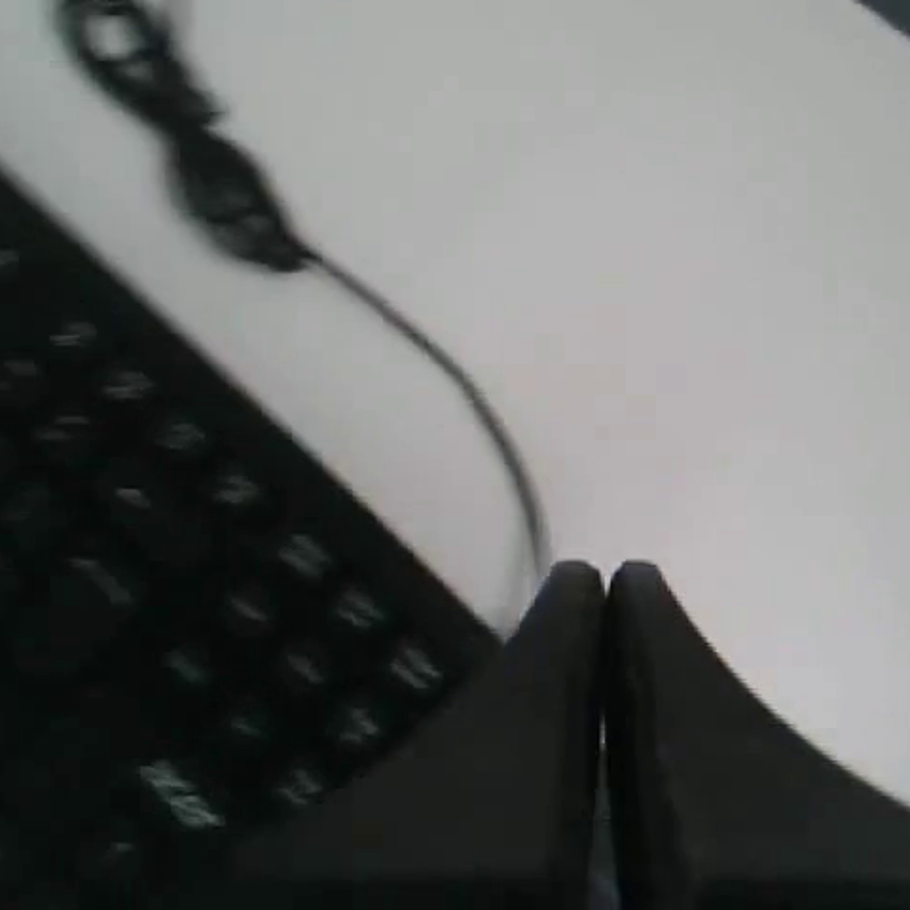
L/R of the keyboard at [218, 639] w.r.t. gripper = left
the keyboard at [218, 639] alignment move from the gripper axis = left 3.6 in; down 2.3 in
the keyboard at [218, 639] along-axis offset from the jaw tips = 3.8 in
